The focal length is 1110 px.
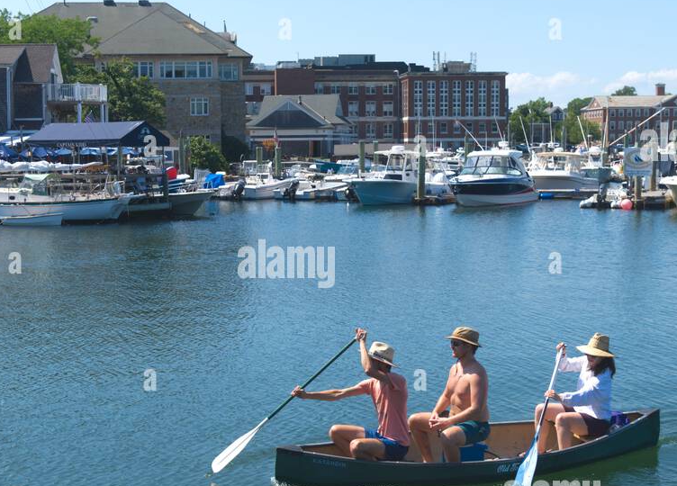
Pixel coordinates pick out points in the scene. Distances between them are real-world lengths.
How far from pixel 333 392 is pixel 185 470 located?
2.91m

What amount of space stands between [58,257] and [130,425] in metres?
25.2

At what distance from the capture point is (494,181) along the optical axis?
72840mm

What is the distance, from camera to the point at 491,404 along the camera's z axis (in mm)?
20129

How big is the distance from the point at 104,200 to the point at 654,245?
26.7 metres

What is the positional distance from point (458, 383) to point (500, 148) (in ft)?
219

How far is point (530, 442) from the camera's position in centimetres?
1664

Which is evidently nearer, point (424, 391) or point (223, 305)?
point (424, 391)

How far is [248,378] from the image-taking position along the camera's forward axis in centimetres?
2240

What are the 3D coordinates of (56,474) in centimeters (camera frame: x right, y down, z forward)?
(-424, 348, 1627)

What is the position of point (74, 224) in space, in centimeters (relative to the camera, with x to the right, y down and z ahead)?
(-1353, -95, 5622)

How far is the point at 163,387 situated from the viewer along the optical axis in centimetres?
2158

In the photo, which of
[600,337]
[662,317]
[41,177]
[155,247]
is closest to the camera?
[600,337]

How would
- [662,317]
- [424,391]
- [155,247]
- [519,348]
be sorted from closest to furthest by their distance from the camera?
1. [424,391]
2. [519,348]
3. [662,317]
4. [155,247]

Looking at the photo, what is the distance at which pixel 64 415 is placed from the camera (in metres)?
19.4

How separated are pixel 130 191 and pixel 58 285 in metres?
25.2

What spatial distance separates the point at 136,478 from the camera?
16.2 metres

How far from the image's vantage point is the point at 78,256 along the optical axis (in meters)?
43.5

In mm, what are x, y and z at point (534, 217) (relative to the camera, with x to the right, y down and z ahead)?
(11755, -1515, 67324)

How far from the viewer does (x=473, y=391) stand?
49.4 feet

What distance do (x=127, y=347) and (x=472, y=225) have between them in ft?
127

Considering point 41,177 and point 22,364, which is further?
point 41,177
